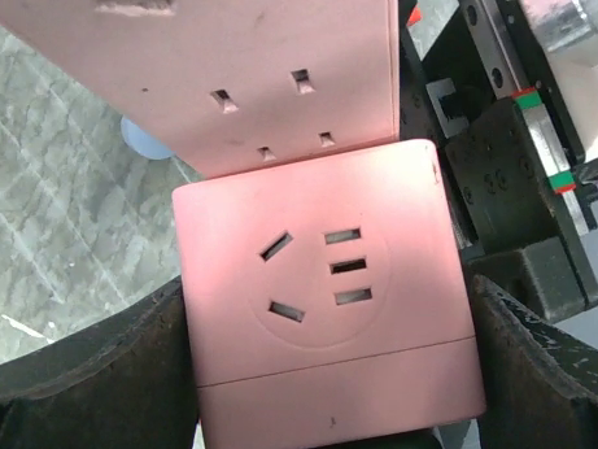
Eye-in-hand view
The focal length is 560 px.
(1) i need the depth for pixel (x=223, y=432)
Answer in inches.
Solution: Roughly 4 in.
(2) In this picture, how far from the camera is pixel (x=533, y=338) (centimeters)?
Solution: Roughly 9 cm.
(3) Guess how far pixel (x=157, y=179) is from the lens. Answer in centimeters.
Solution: Roughly 38 cm.
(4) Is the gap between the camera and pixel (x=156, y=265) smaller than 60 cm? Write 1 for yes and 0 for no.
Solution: 1
